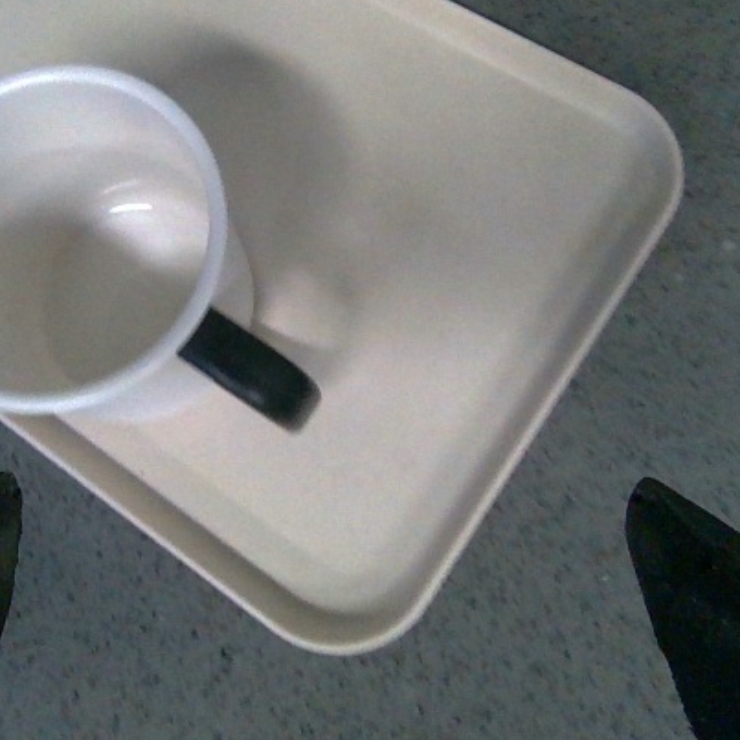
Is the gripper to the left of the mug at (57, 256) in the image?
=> No
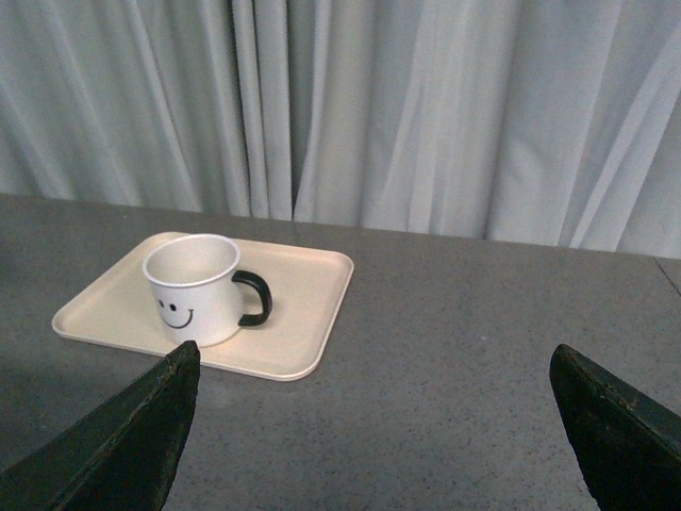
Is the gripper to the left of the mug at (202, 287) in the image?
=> No
